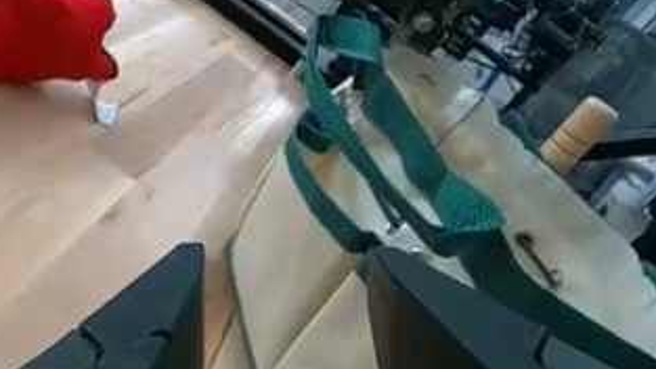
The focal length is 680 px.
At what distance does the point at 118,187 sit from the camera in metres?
0.372

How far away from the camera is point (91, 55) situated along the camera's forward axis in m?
0.390

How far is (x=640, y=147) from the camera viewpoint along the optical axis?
740 millimetres

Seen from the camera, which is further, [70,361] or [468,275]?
[468,275]

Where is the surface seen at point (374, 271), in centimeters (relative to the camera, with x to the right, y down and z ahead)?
(0.7, 1.3, 10.7)

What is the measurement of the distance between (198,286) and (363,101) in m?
0.212

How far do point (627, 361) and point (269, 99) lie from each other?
43.2 centimetres

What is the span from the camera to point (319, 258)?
0.284 metres

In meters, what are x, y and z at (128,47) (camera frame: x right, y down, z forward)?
(-0.158, -0.109, 0.519)

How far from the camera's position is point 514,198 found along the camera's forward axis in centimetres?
33.5

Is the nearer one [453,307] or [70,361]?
[70,361]

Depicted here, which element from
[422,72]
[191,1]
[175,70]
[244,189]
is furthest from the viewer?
[191,1]

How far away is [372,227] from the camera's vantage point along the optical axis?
10.46 inches

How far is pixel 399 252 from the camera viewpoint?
104 mm

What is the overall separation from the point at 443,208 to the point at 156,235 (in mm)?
174

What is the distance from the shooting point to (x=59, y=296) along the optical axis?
285 mm

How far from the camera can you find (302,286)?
0.292 meters

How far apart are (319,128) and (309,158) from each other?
1.5cm

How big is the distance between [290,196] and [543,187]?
0.124 metres

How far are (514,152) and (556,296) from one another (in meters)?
0.106

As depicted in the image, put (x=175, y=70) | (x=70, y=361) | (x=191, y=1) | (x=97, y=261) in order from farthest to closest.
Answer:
(x=191, y=1)
(x=175, y=70)
(x=97, y=261)
(x=70, y=361)

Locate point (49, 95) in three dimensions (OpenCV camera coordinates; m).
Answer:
(-0.172, -0.055, 0.399)

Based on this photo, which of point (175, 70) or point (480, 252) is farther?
point (175, 70)
